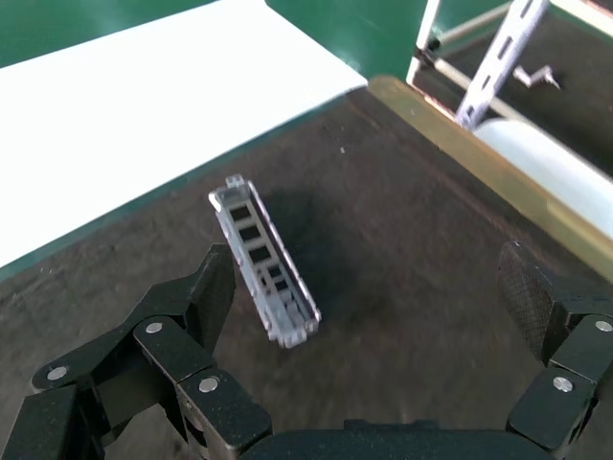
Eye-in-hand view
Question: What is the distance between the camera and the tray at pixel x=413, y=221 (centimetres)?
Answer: 34.4 cm

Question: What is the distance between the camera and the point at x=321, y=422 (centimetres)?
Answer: 25.3 cm

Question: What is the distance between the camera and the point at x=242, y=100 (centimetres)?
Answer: 50.0 cm

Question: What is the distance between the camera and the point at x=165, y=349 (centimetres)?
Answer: 10.0 cm

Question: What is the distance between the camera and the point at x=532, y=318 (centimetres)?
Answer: 12.7 cm

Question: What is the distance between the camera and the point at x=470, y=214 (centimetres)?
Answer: 35.2 cm

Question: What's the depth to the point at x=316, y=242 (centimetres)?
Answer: 32.6 cm

